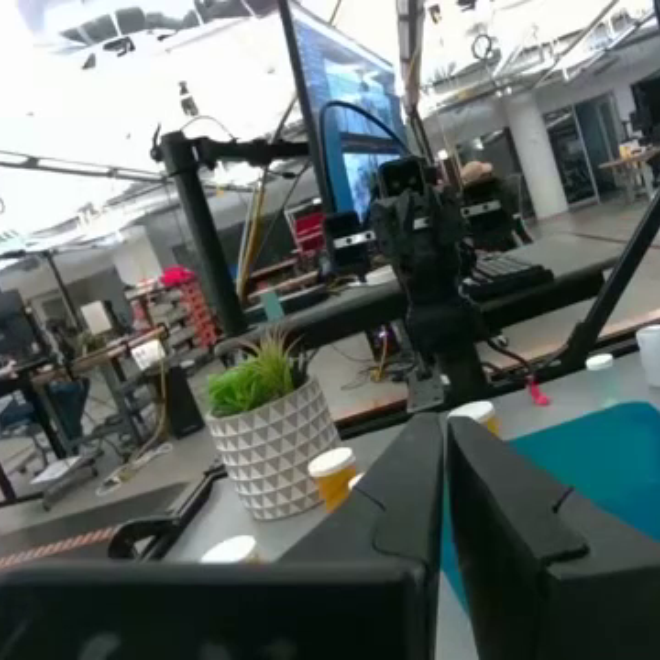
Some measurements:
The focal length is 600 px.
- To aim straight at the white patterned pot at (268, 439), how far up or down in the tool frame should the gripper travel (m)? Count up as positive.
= -0.202
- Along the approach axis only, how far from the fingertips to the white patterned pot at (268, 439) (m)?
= 0.351
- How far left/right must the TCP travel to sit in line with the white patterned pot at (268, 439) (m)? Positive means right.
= -0.116
